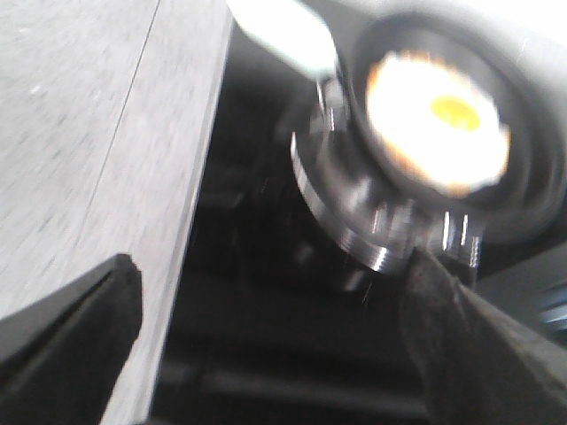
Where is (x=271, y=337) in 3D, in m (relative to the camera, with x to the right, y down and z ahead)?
(-0.008, 0.089, 0.266)

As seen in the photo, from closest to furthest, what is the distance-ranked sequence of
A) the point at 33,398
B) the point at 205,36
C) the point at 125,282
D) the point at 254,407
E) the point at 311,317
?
1. the point at 33,398
2. the point at 125,282
3. the point at 254,407
4. the point at 311,317
5. the point at 205,36

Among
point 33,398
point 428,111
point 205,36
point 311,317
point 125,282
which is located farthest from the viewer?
point 205,36

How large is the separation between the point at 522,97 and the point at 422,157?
112mm

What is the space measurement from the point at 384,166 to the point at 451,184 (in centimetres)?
6.1

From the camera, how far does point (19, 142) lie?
25.7 centimetres

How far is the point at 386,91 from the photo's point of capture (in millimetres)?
295

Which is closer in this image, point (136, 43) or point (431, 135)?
point (431, 135)

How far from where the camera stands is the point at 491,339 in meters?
0.076

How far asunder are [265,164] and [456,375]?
0.810ft

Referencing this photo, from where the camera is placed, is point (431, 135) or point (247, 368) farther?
point (431, 135)

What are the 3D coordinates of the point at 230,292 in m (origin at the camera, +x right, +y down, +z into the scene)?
(-0.033, 0.061, 0.267)

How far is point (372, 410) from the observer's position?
10.74 inches

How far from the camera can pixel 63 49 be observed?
0.968ft

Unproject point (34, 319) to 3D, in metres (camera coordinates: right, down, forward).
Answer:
(-0.042, 0.021, 0.073)

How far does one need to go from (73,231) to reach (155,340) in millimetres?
77

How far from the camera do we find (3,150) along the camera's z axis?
25.1 centimetres

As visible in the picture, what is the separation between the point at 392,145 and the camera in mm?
276

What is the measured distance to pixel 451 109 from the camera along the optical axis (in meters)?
0.316

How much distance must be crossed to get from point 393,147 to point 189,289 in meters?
0.154

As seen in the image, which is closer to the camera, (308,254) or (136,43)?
(308,254)

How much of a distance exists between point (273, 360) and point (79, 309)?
7.90 inches

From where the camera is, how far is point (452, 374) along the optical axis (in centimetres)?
8.4
